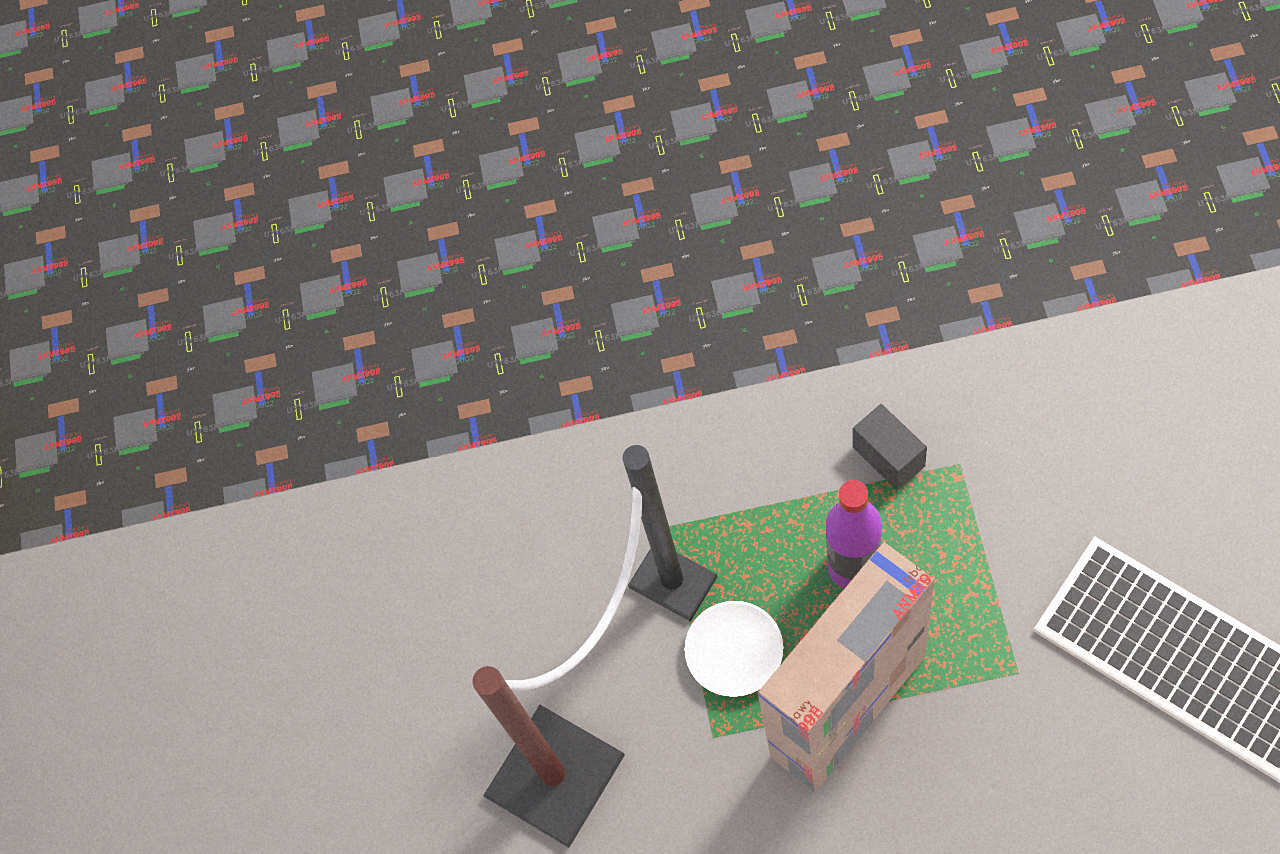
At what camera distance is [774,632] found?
2057 millimetres

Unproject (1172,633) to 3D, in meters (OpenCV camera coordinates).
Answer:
(0.584, 0.226, 2.008)

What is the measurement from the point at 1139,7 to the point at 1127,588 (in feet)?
5.311

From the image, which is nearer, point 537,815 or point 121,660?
point 537,815

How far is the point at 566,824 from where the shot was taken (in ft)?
6.563

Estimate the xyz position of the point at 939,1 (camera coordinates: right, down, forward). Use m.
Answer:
(0.549, -0.779, 3.356)

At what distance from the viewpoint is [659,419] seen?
2193 mm

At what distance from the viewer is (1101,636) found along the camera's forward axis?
6.622 ft

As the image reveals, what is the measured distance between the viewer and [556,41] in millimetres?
3414

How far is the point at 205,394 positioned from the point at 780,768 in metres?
1.563

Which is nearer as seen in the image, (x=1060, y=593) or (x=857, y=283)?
(x=1060, y=593)

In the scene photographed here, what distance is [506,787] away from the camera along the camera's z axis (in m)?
2.024

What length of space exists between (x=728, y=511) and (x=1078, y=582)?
0.404m

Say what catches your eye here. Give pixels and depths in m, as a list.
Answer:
- keyboard [1171,652]: 2.000 m
- box [889,446]: 2.082 m

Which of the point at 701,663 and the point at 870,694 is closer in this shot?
the point at 870,694

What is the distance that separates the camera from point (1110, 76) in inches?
128.16

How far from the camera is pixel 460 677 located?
6.875 feet

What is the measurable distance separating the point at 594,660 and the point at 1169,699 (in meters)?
0.634
